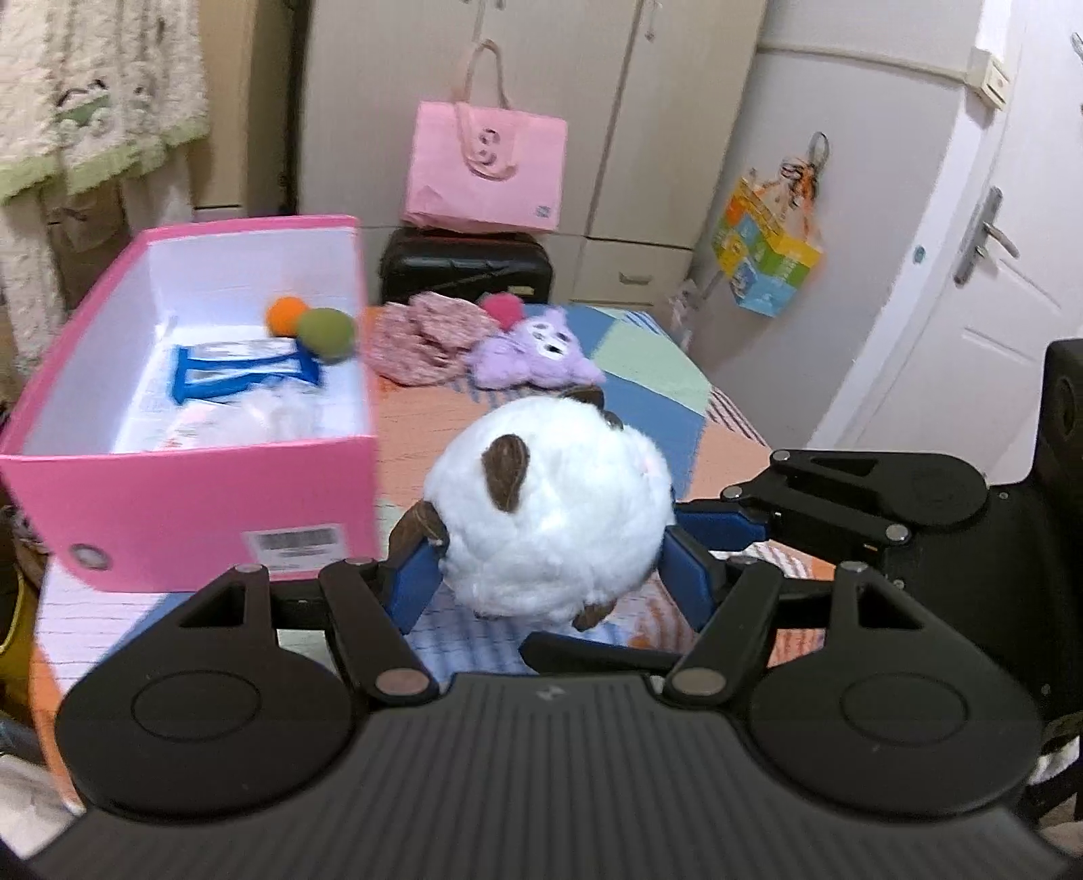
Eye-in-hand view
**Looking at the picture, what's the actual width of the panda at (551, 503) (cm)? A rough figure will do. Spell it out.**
Seven centimetres.

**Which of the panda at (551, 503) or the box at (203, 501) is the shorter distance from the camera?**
The panda.

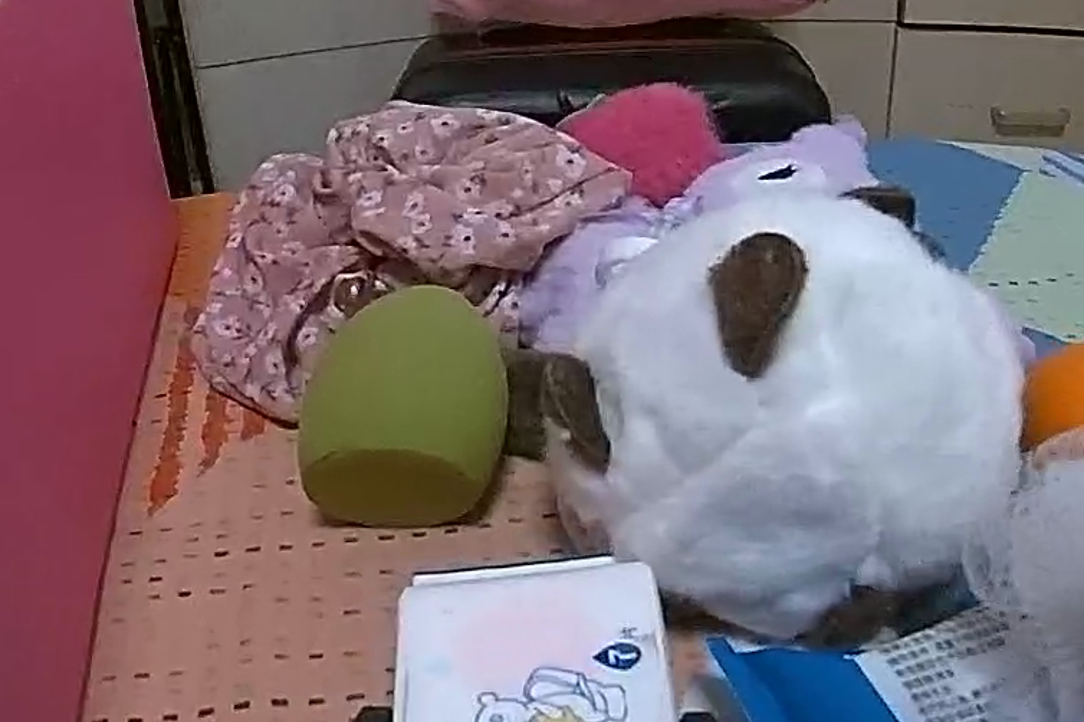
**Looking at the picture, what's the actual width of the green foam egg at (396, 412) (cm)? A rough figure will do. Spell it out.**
Four centimetres.

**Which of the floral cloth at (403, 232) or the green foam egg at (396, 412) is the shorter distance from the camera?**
The green foam egg.

